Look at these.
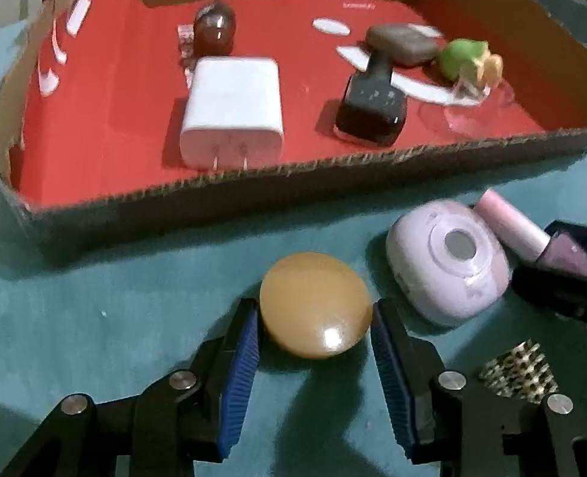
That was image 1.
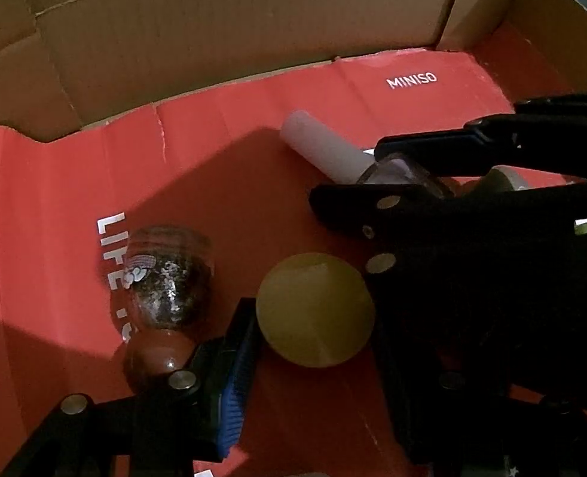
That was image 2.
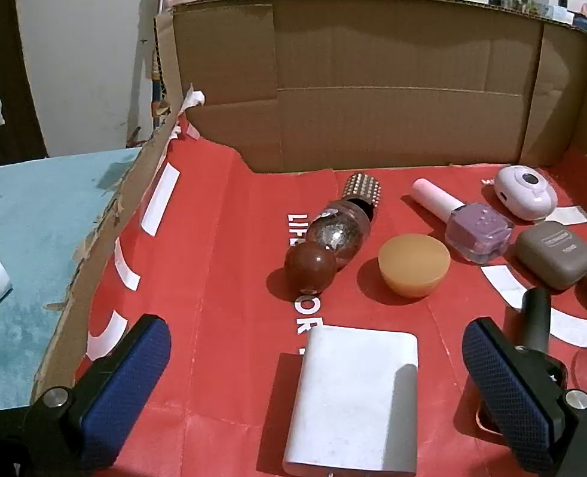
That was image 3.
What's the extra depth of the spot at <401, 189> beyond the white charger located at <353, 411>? The spot at <401, 189> sits 14.6 cm further back.
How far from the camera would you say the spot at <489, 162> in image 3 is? That's 28.5 cm.
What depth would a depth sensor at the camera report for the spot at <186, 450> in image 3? Estimated at 11.6 cm.
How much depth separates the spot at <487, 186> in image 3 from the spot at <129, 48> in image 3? 79.6 cm.
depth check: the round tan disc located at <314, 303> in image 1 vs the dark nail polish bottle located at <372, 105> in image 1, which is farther It would be the dark nail polish bottle.
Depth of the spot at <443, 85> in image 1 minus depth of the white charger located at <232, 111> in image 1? About 8.3 cm further away.
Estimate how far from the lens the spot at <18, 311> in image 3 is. It's about 17.9 cm away.
